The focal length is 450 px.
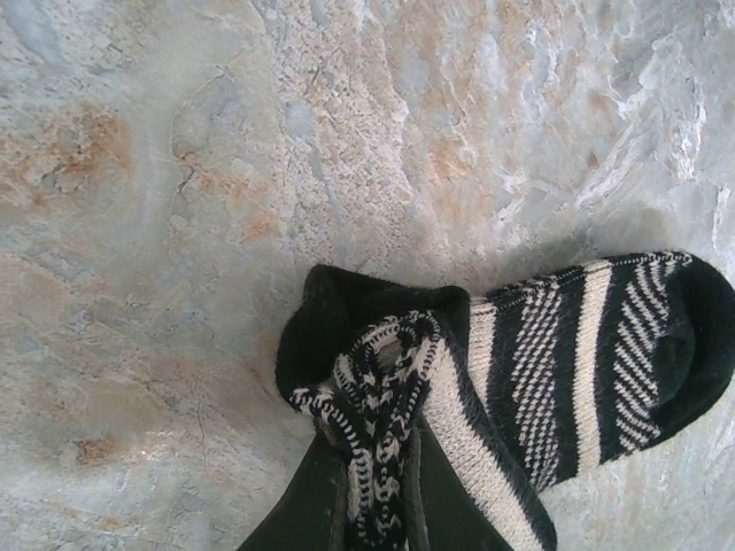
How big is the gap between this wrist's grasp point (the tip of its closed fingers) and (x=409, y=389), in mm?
18

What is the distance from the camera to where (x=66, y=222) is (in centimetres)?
8.3

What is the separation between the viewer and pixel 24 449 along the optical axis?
89 mm

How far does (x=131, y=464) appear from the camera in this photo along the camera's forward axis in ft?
0.325

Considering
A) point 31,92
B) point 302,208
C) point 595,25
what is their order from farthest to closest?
point 595,25 → point 302,208 → point 31,92

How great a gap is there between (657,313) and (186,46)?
15.7 cm

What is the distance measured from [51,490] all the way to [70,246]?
5.2 centimetres

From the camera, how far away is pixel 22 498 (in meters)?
0.091

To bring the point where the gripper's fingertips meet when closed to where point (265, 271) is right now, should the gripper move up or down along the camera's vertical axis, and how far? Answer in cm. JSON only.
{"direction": "up", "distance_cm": 3.4}

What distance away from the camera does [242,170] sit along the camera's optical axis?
0.311 ft

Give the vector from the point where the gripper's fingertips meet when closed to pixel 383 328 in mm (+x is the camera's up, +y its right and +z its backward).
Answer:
(22, 2, 0)

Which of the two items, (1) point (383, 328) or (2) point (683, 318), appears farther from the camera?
(2) point (683, 318)

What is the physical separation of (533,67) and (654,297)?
0.085 m

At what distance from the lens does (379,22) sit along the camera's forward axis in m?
0.100

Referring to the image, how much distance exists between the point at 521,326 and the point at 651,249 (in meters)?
0.073

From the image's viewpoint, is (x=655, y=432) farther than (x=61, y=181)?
Yes

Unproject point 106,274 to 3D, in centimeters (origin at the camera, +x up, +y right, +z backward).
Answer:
(0.1, -5.1, -8.8)

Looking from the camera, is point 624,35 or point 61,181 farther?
point 624,35

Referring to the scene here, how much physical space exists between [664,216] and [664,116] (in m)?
0.035

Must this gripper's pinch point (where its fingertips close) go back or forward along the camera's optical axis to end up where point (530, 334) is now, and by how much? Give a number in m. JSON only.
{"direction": "forward", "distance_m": 0.034}

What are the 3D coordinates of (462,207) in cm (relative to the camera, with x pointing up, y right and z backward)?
(1.9, 2.6, -12.2)

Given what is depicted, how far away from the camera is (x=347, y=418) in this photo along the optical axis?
8.0 centimetres

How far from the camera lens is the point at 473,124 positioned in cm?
11.7

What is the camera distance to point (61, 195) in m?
0.082

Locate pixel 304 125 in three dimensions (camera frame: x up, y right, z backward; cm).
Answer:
(3.3, -1.3, -9.8)

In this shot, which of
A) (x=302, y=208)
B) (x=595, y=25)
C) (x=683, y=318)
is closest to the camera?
(x=302, y=208)
